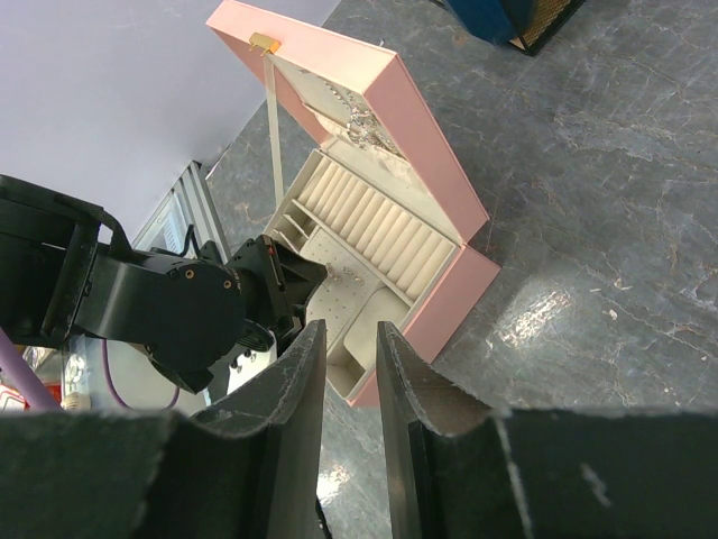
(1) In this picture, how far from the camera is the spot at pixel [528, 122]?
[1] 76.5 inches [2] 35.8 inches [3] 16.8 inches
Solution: 3
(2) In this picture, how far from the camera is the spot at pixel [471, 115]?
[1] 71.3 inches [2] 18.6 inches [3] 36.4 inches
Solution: 2
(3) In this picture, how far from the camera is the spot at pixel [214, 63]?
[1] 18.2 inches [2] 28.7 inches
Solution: 2
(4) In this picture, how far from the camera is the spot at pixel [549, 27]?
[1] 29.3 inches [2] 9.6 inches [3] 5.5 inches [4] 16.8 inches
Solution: 4
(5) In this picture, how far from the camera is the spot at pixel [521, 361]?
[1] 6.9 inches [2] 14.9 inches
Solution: 2
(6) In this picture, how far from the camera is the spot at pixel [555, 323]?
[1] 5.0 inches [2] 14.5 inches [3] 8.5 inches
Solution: 2
